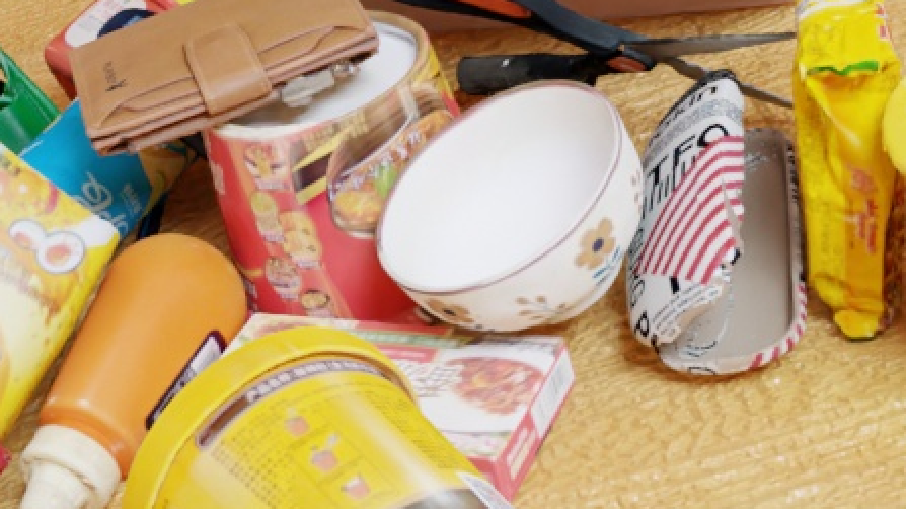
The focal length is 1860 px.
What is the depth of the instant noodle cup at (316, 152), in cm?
85.1
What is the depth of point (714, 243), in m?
0.74
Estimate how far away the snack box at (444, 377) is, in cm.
76.3
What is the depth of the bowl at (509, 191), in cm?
76.2
